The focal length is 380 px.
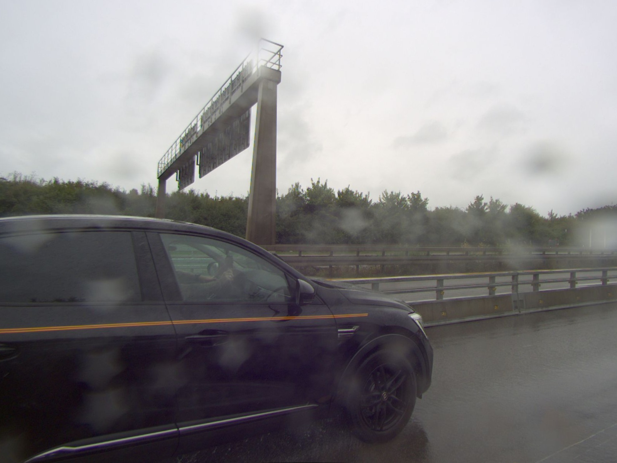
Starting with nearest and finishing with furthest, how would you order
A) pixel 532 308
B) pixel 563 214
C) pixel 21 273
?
pixel 21 273, pixel 532 308, pixel 563 214

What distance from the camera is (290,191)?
44.9 meters

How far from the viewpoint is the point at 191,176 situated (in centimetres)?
2756

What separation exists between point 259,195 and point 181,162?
16868 millimetres

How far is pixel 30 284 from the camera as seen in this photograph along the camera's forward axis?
2.45 meters

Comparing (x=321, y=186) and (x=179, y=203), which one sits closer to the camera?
(x=179, y=203)

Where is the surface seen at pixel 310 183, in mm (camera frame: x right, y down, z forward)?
(176, -5516, 45834)

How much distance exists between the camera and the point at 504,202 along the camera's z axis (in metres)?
61.9

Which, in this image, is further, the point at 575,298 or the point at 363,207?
the point at 363,207

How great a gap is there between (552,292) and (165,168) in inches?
1141

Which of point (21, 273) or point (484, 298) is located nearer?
point (21, 273)

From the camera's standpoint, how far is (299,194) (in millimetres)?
45441

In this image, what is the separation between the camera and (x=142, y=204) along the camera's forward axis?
117 feet

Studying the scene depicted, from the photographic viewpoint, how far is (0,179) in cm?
3171

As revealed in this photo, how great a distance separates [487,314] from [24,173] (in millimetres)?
43521

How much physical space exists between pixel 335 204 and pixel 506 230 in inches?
1264

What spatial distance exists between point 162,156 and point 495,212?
52793 millimetres

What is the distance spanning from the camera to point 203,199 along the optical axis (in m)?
38.5

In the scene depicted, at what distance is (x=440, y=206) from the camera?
59.3 m

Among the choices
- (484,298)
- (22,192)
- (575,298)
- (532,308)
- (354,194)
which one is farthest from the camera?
(354,194)

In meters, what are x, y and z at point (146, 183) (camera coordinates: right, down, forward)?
(-15.76, -4.45, 36.82)

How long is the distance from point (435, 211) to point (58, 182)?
45.1m

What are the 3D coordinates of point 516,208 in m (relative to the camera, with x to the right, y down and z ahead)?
(34.36, -3.69, 63.08)
